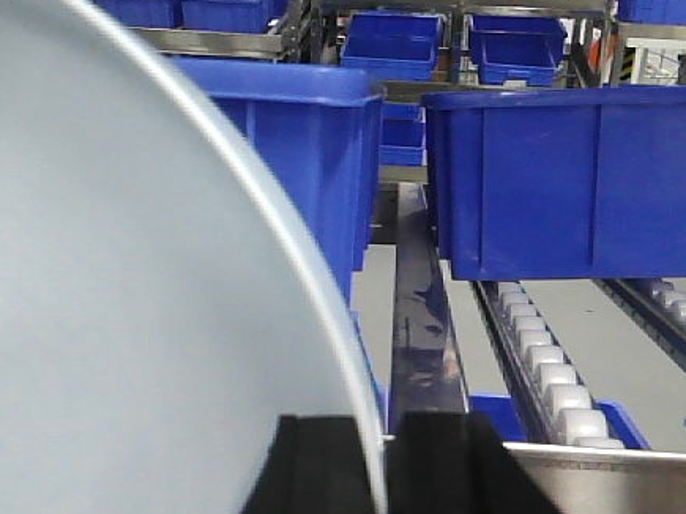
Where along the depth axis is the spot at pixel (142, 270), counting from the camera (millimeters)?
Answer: Looks like 139 mm.
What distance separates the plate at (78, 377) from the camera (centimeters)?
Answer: Depth: 14.8 cm.
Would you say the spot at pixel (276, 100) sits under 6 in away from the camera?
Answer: no
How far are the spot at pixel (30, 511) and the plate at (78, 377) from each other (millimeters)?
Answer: Somewhere around 29 mm.
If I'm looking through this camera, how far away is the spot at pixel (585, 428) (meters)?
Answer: Its depth is about 0.403 m.
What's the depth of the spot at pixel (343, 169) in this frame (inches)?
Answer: 13.7 in or so.
